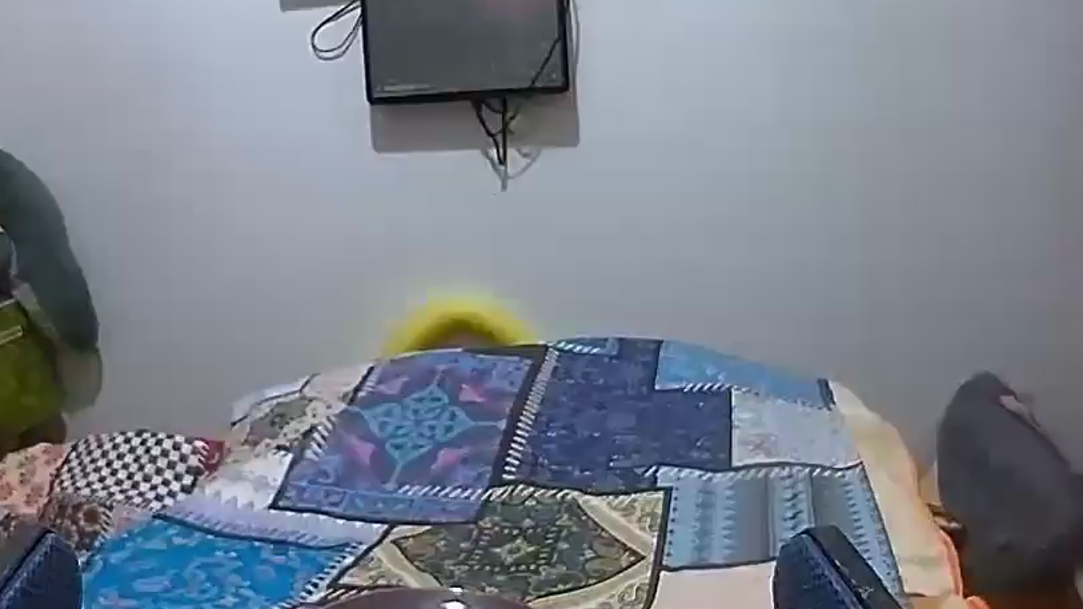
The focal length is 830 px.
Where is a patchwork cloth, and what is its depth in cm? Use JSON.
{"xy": [578, 557], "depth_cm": 62.8}
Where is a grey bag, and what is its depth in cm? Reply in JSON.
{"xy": [1007, 480], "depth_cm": 131.3}
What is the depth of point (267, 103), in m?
1.693
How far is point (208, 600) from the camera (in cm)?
58.4
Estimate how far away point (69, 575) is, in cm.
10.6
